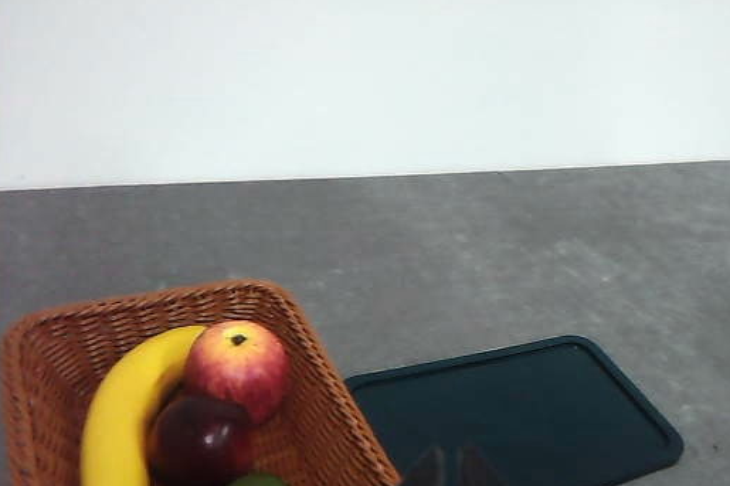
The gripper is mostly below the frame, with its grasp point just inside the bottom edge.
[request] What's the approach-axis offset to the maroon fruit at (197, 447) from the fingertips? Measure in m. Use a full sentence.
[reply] The approach depth from the fingertips to the maroon fruit at (197, 447) is about 0.231 m.
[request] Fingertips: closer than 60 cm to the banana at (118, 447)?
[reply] Yes.
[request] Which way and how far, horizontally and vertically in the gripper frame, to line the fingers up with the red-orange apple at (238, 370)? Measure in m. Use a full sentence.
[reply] Aligning the claw with the red-orange apple at (238, 370) in gripper coordinates takes 0.143 m to the left and 0.117 m down.
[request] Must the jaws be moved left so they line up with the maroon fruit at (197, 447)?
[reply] Yes.
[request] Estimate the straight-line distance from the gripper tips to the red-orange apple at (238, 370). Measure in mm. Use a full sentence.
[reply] Distance from the claw tips to the red-orange apple at (238, 370) is estimated at 340 mm.
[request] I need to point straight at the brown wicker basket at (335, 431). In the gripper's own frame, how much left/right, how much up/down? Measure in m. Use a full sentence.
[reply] Aligning the claw with the brown wicker basket at (335, 431) in the gripper frame takes 0.080 m to the left and 0.158 m down.
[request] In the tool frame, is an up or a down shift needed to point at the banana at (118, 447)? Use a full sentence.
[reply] To aim directly at the banana at (118, 447), the end effector must shift, in its own frame, down.
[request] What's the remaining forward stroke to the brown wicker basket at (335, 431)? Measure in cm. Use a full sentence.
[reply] The gripper's remaining advance to be level with the brown wicker basket at (335, 431) is 27.4 cm.
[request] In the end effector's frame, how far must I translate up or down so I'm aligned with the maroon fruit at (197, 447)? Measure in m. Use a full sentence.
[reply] The up/down move of the end effector in its own frame that lines it up with the maroon fruit at (197, 447) is 0.142 m down.
